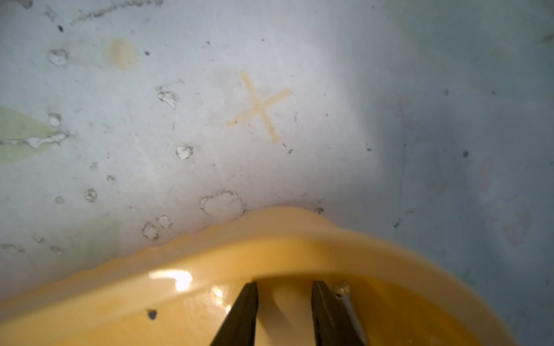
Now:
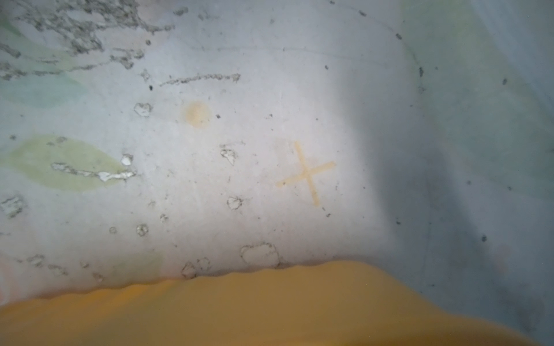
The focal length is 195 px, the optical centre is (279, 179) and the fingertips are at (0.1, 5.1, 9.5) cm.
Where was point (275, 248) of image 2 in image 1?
[237, 195]
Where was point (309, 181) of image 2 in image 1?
[264, 115]
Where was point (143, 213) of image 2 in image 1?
[87, 177]
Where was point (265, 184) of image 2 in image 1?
[214, 126]
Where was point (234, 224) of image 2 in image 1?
[188, 175]
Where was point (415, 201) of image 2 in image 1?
[386, 122]
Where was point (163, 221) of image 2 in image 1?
[111, 182]
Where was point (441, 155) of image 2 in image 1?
[413, 64]
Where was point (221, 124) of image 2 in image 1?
[152, 63]
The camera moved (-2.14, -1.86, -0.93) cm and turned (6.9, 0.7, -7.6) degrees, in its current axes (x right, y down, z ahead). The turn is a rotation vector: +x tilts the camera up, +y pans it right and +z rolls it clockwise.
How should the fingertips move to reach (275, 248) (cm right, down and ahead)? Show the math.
In image 1: (237, 195)
Lens distortion: small
With the camera's turn undone = (237, 195) rotated by (-6.9, -0.7, 7.6) degrees = (230, 213)
Parallax in x = 230 − 275 = -45 px
Pixels from centre = 230 − 279 = -49 px
Depth = (focal length × move right − pixels from centre × move ahead) / parallax = (195 × (-2.14) − (-49) × (-0.93)) / (-45) = (-417.3 − 45.57) / (-45) = -462.87 / (-45) = 10.3 cm
Right of the camera ≈ -0.2 cm
Down from the camera ≈ 3.4 cm
From the fingertips = (right, down, depth) − fingertips = (-0.2, 3.4, 10.3) − (0.1, 5.1, 9.5) = (-0.3, -1.7, 0.8) cm
Would closing now pinch that exact spot? maybe
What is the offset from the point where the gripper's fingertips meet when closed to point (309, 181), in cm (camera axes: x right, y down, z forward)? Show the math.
In image 1: (264, 115)
Lens distortion: small, but non-square pixels can throw off triangulation
Estimated depth ≈ 10.4 cm
Right of the camera = (x − centre x) × depth / focal length = (309 − 279) × 10.4 / 195 = 1.6 cm
Down from the camera = (y − centre y) × depth / focal length = (181 − 179) × 10.4 / 195 = 0.1 cm
From the fingertips = (right, down, depth) − fingertips = (1.6, 0.1, 10.4) − (0.1, 5.1, 9.5) = (1.5, -5.0, 0.9) cm
Would closing now pinch that exact spot? no
